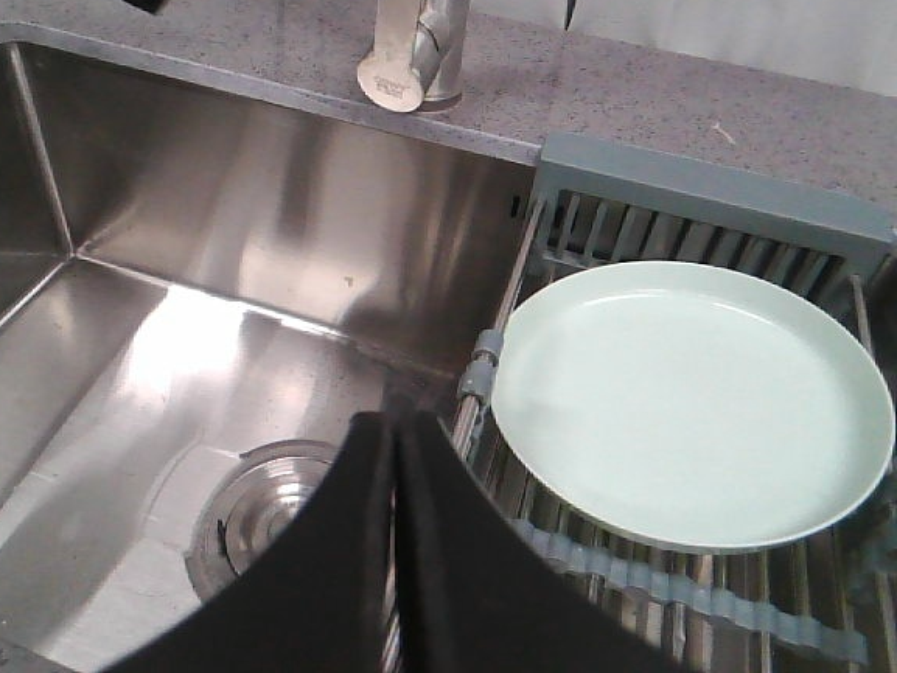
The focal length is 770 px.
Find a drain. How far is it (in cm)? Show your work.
Pixel: (277, 477)
Edge pixels: (194, 586), (304, 440)
Size in the image = √((304 - 194)² + (586 - 440)²) = 183 px
Real size ≈ 12.0 cm
Depth = focal length × real size / size in the image = 770 × 12.0 / 183 = 50.5 cm
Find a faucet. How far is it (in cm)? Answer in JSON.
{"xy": [411, 67], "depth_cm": 42.9}
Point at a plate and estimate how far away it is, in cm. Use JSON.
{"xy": [687, 401], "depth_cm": 39.7}
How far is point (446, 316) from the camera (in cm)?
57.7
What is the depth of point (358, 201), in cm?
54.3
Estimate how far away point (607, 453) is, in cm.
37.3
